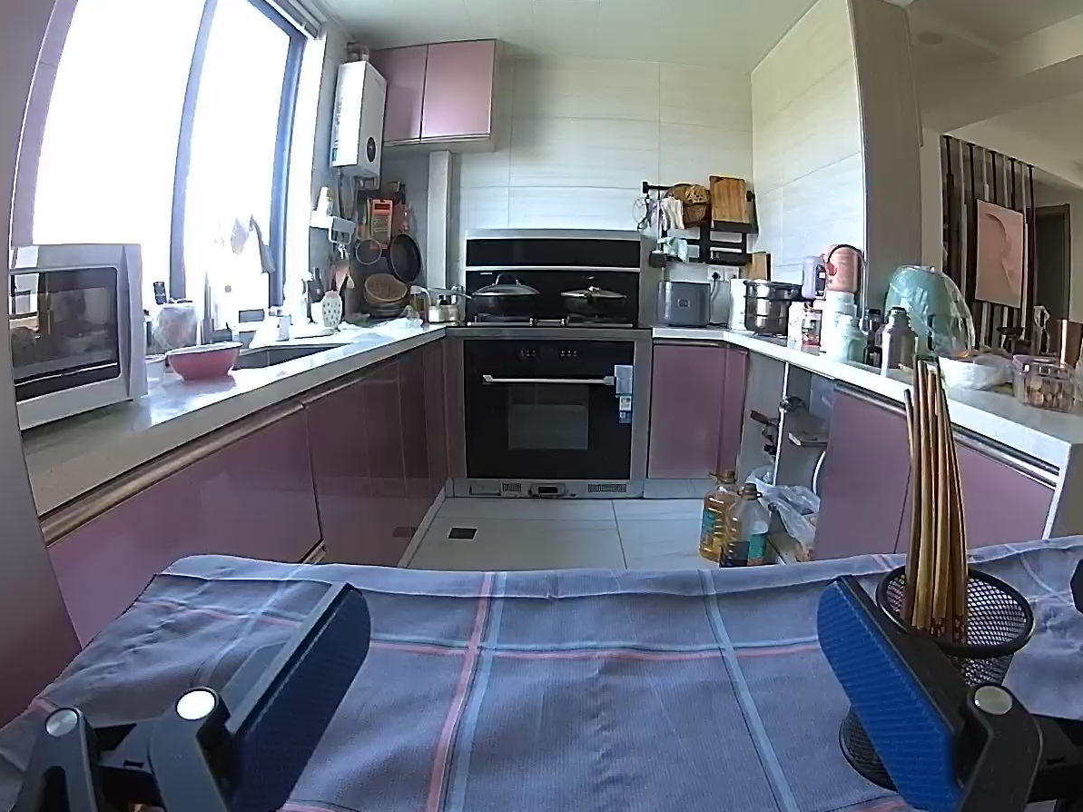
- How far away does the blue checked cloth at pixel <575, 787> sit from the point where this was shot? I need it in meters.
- That's 0.232 meters.
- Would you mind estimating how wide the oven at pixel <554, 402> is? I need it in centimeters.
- Best guess: 81.4 centimeters.
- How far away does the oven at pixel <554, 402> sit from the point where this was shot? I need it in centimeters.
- About 246.5 centimeters from the camera.
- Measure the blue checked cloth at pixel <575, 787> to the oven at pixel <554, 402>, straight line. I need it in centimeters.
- Approximately 225.6 centimeters.
